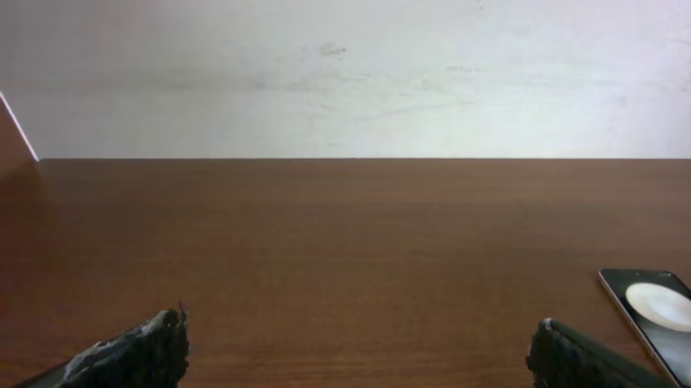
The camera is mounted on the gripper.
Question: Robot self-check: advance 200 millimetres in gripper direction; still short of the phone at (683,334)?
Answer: no

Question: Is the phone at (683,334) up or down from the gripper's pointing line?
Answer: down

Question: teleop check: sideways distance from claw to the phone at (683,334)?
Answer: 10.3 inches to the right

